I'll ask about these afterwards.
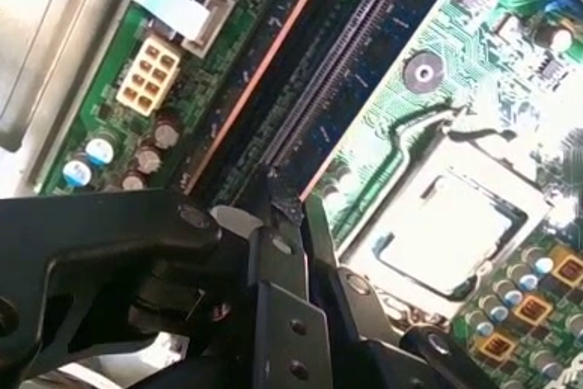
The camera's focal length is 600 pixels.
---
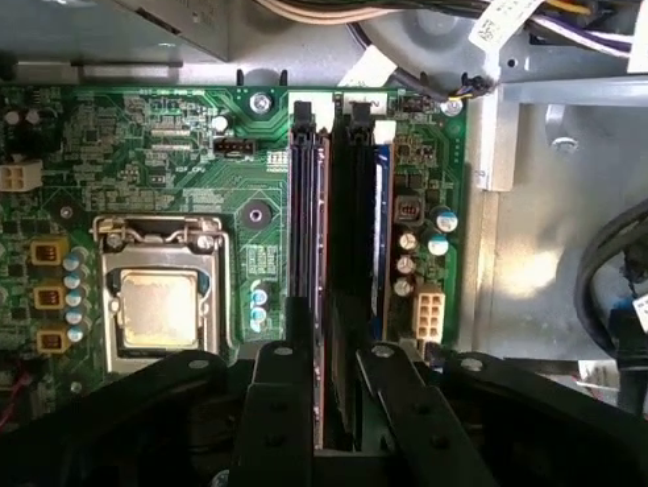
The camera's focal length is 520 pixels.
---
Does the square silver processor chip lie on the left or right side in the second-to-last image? Right.
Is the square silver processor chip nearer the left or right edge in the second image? Left.
